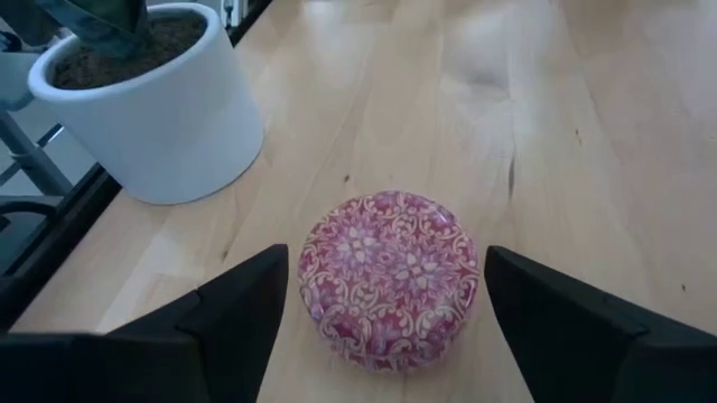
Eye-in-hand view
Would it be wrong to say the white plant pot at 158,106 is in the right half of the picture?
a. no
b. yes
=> b
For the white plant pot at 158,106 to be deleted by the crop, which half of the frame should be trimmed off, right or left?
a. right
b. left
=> b
